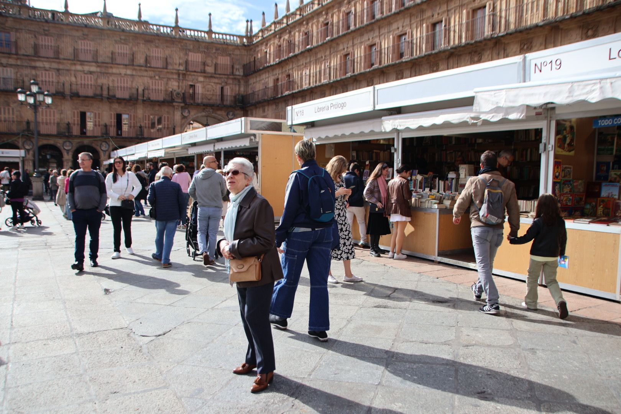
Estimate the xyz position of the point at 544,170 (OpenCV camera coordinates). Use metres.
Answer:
(2.89, -0.45, 5.69)

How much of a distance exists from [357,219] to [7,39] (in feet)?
138

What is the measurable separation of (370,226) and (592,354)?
4.47 metres

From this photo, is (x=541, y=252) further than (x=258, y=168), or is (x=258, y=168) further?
(x=258, y=168)

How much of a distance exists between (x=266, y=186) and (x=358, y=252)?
474 centimetres

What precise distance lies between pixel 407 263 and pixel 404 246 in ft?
2.08

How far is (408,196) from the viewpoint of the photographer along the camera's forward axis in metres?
7.29

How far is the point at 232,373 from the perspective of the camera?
3262mm

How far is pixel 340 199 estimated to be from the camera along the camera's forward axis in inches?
223

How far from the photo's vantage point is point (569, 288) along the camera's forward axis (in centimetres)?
538

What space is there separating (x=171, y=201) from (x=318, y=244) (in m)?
3.68

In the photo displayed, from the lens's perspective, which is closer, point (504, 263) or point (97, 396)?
point (97, 396)

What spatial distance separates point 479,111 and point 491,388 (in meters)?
3.69

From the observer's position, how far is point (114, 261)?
7199 millimetres

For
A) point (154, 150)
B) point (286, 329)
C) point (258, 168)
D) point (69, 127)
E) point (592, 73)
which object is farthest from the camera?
point (69, 127)

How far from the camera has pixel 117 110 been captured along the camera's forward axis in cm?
4153

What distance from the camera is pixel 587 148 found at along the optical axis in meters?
6.36

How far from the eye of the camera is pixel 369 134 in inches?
335

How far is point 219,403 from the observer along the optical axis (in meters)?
2.84

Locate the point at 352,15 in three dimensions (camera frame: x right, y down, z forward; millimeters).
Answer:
(2899, -13076, 31562)

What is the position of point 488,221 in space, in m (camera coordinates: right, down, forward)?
(1.76, 0.14, 4.56)

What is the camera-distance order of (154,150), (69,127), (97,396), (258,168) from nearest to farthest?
(97,396)
(258,168)
(154,150)
(69,127)
